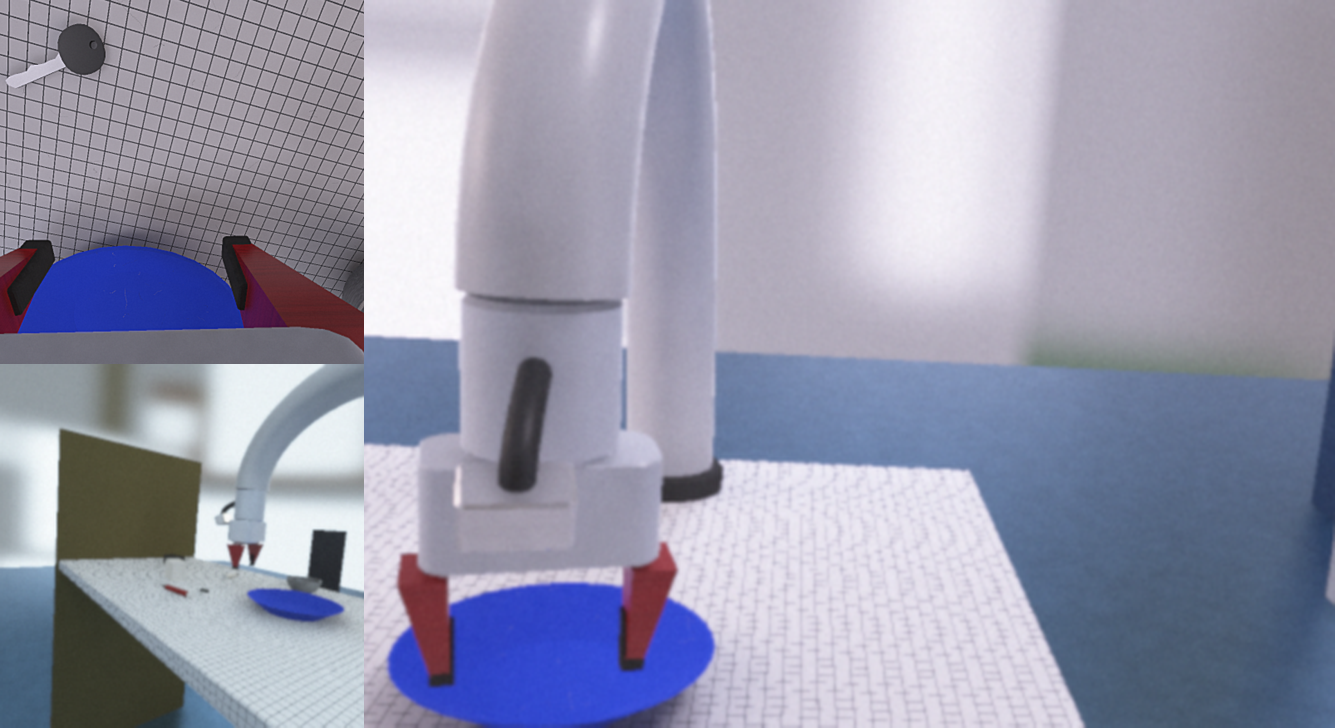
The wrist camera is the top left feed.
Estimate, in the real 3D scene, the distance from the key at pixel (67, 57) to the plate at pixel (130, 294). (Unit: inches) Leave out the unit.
6.6
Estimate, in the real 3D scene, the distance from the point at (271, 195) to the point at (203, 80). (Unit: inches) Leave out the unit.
3.5
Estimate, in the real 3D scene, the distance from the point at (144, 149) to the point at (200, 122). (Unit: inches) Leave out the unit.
1.5
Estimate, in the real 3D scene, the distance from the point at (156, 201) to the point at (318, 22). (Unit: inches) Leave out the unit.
5.4
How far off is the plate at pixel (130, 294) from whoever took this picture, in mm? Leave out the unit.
196
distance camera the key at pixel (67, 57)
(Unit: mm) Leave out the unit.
136
